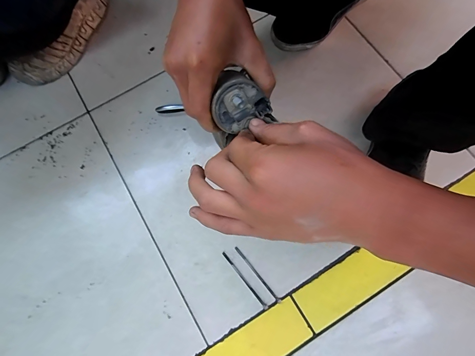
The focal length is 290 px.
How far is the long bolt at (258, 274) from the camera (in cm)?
52.2
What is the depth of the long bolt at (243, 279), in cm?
52.2
